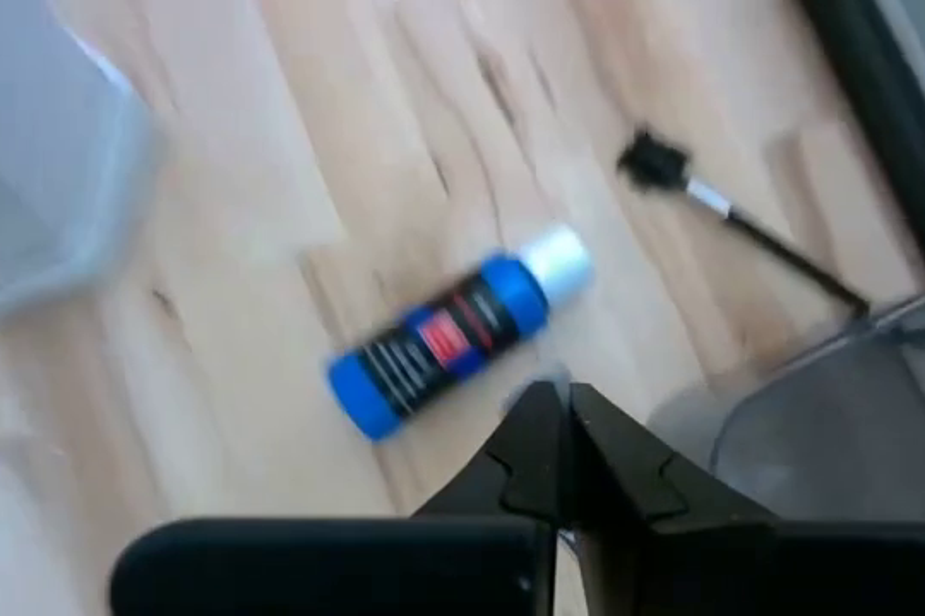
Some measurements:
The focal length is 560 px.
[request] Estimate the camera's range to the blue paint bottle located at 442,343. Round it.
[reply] 19 cm
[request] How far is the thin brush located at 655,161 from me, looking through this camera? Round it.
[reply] 23 cm
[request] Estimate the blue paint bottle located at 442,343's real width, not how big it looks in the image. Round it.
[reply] 3 cm
